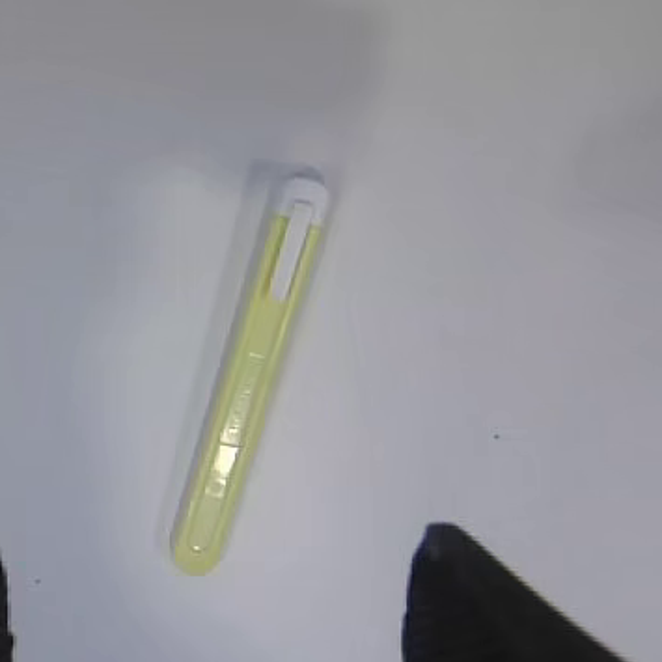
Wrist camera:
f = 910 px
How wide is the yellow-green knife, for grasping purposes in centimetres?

1.6

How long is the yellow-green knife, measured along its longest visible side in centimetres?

12.8

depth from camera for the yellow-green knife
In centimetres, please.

27.5

